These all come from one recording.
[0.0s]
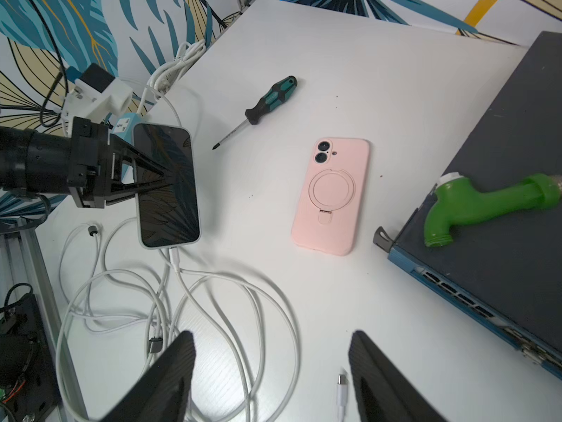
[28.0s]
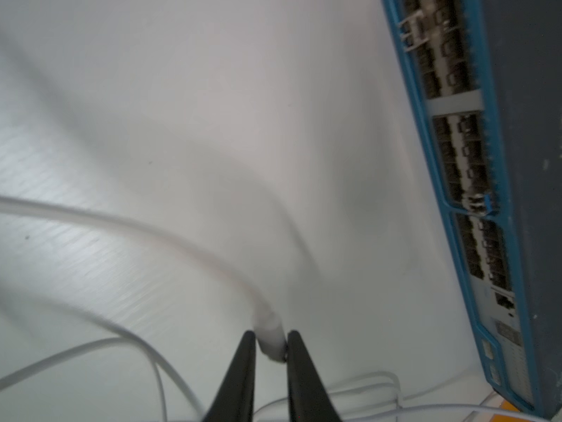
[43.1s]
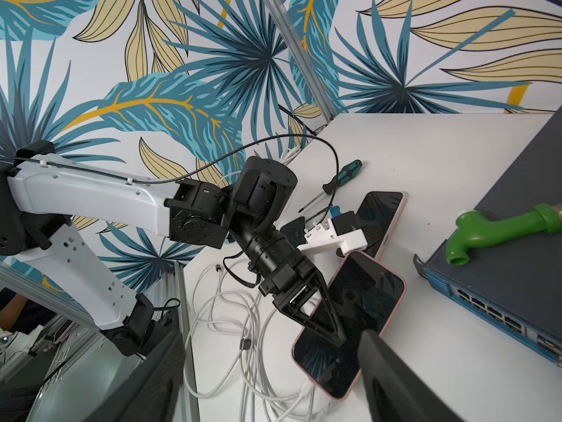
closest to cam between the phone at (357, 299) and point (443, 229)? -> phone at (357, 299)
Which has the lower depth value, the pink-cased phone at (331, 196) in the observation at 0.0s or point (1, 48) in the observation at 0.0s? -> pink-cased phone at (331, 196) in the observation at 0.0s
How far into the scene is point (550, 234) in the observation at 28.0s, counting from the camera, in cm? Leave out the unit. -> 15.6
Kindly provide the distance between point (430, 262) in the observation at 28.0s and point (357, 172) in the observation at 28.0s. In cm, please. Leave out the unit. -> 10.4
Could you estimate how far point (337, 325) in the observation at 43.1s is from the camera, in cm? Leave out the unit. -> 28.3
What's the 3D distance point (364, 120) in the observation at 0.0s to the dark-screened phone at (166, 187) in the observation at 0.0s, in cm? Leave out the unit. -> 29.1
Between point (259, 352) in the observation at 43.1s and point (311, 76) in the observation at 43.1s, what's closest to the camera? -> point (259, 352) in the observation at 43.1s
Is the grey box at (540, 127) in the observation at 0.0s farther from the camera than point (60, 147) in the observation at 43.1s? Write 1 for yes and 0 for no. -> 0
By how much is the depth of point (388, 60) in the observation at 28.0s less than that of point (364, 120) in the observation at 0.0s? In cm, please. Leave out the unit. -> 20.5
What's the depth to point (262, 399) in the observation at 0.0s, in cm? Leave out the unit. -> 25.2
